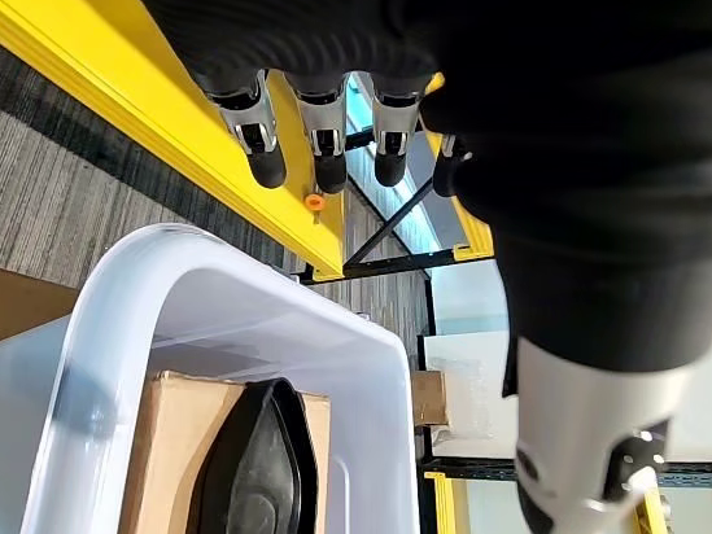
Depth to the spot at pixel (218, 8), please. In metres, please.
Approximately 0.075 m
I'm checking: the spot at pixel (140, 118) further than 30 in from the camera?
No
